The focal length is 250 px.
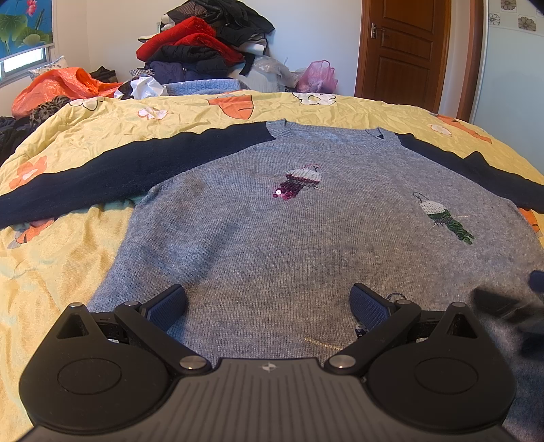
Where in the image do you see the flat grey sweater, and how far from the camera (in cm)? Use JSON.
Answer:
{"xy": [289, 244], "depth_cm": 17.3}

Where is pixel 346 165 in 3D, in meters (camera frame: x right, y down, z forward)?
(0.089, -0.069, 0.272)

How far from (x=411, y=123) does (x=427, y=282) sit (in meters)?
0.41

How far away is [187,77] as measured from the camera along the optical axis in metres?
1.25

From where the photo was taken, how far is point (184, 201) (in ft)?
0.66

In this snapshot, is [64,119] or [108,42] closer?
[64,119]

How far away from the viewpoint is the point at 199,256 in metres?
0.16

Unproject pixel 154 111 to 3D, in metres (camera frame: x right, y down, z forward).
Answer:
(-0.214, -0.216, 0.410)

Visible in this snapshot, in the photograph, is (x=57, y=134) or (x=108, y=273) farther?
(x=57, y=134)

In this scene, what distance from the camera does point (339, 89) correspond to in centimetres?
196.5

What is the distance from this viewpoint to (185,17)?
3.890 feet

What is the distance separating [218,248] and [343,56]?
2289 millimetres

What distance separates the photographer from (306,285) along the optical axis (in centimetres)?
14.8

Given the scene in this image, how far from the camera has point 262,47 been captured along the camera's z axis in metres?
1.45

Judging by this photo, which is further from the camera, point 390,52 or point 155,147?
point 390,52

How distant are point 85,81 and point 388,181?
3.115 feet

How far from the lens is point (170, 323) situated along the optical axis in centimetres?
11.3

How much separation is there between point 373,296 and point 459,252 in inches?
4.77
